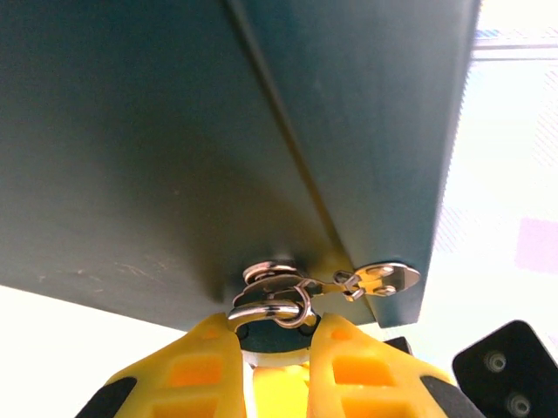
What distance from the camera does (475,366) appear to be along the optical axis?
151mm

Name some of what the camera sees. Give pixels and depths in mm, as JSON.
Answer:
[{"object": "hasp", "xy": [279, 280], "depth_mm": 80}, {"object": "silvery shackle", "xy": [268, 310], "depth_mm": 77}]

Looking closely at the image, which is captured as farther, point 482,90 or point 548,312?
point 482,90

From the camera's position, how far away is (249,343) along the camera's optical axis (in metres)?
0.08

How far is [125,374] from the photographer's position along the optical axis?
0.208ft

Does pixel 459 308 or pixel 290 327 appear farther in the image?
pixel 459 308

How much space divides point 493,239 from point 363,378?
0.63 meters

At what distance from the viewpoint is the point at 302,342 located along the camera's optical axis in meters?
0.08

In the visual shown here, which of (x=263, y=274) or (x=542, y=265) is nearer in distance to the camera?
(x=263, y=274)

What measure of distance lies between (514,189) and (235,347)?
0.66m

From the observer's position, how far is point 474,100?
0.64 m

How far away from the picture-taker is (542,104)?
591 millimetres

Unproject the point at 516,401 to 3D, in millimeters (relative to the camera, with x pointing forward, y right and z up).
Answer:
(133, 95, -75)

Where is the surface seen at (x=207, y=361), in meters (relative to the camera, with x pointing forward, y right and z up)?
(0.070, -0.014, -0.031)

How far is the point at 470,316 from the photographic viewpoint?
56.7 centimetres

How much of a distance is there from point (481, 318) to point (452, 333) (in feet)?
0.18

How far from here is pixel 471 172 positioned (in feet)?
2.01
